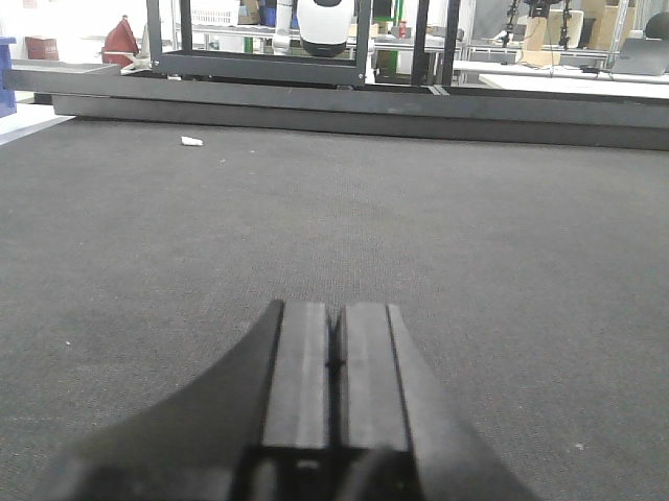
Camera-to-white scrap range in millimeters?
826
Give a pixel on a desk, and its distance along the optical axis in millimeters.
<502, 241>, 538 mm
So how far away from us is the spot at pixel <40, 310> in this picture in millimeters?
374
